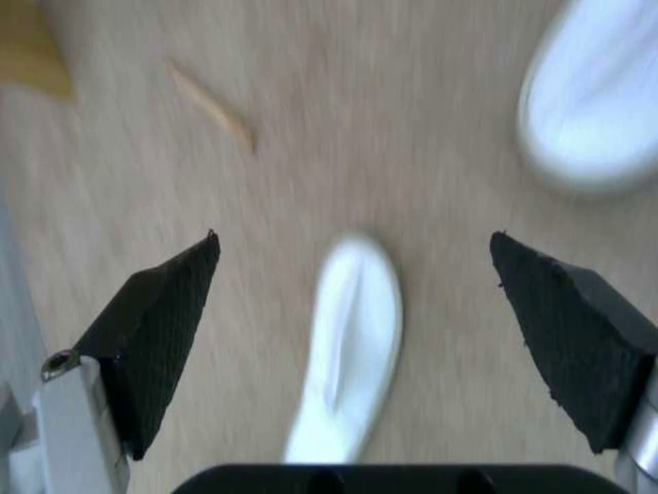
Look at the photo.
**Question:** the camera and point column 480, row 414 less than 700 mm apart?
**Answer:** Yes.

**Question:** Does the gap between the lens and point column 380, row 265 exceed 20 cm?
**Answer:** Yes.

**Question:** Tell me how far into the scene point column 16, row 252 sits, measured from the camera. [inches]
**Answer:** 43.1 in.

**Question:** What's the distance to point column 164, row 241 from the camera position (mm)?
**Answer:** 582 mm.

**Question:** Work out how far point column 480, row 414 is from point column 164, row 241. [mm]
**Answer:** 531 mm.

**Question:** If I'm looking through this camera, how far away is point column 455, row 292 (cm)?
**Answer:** 31.0 cm.

